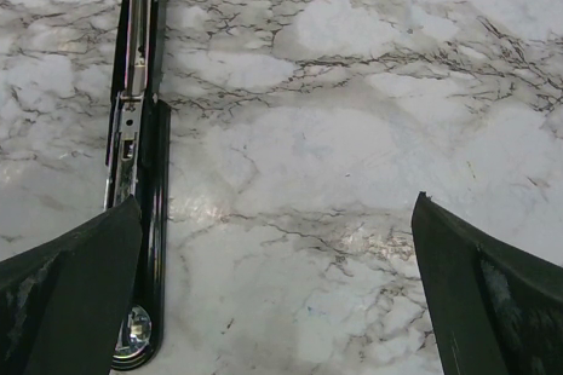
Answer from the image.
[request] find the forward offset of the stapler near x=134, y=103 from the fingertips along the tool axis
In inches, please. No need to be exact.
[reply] Roughly 4 inches.
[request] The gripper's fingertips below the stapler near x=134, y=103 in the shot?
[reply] Yes.
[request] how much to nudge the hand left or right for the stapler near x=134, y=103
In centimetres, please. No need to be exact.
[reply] Just about 8 centimetres left.
